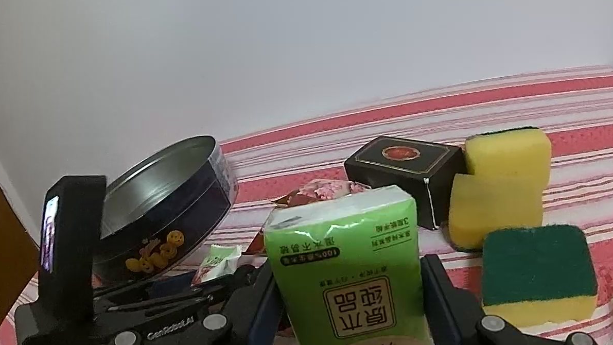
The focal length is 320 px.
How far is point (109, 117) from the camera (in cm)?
57.9
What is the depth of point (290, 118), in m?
0.559
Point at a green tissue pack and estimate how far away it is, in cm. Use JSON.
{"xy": [348, 278], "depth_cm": 10.1}
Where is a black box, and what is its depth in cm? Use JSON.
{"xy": [410, 170], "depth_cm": 24.5}
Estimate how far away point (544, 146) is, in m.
0.219
